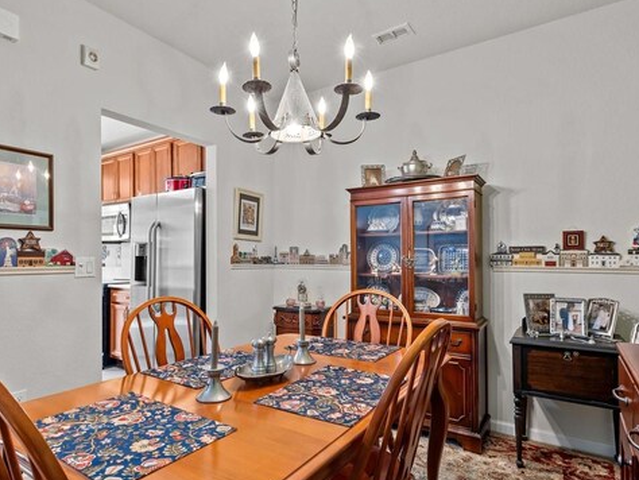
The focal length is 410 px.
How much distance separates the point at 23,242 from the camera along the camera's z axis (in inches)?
81.5

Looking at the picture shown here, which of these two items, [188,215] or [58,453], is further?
[188,215]

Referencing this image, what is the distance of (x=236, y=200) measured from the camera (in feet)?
11.2

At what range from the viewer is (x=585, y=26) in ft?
8.78

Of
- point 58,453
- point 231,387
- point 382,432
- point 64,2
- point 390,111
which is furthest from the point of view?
point 390,111

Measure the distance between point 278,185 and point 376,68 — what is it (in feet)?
4.30

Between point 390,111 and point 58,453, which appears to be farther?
point 390,111

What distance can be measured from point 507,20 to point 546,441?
8.89 ft

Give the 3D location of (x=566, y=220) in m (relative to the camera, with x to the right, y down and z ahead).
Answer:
(1.56, -0.12, 2.67)

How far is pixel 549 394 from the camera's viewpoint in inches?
90.3

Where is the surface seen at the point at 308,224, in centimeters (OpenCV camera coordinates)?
(-11, -14, 368)

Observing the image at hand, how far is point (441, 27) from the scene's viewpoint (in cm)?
278

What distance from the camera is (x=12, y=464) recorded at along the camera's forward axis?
714 mm

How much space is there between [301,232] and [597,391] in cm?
239

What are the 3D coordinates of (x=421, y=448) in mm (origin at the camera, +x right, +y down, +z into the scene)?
(623, 1286, 2516)

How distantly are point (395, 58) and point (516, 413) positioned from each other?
2560 millimetres

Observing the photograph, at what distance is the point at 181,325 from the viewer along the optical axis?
3273 millimetres

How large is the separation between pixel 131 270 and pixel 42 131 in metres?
1.83

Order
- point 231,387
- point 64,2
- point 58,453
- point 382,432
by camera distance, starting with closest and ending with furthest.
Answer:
point 58,453, point 382,432, point 231,387, point 64,2

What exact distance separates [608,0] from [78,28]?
3.14 meters

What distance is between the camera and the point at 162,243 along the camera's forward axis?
346 cm

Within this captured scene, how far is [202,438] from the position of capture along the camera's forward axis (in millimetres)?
1008

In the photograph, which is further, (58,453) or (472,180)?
(472,180)
